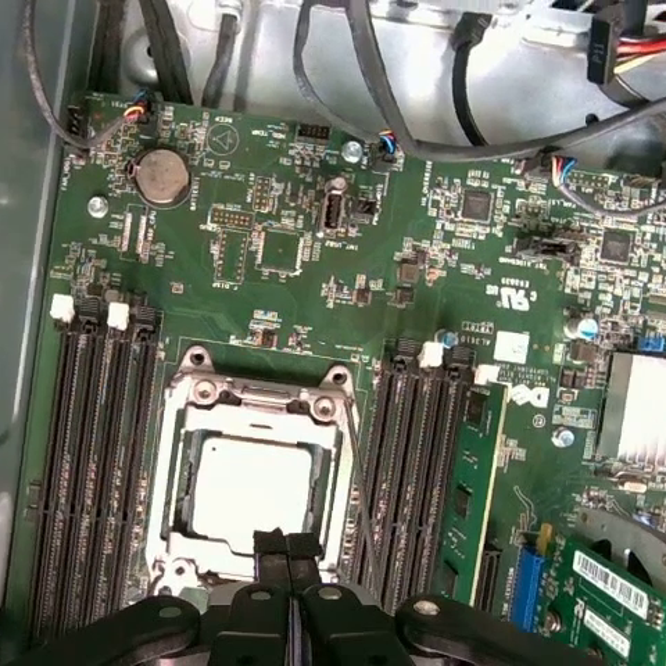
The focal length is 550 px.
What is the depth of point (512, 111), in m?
0.228
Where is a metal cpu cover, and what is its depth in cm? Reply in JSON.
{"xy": [254, 454], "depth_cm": 20.8}
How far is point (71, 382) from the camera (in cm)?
20.9
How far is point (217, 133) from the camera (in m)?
0.212
